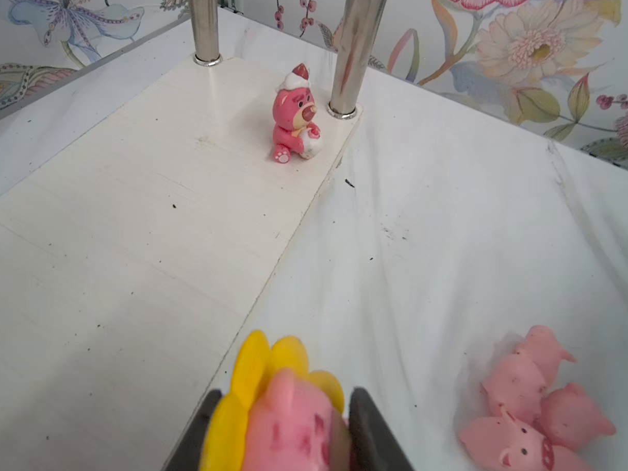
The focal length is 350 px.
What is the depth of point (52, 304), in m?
0.21
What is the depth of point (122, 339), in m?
0.20
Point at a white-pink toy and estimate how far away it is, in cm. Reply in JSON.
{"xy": [508, 448], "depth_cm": 21.1}
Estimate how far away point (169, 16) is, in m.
0.60
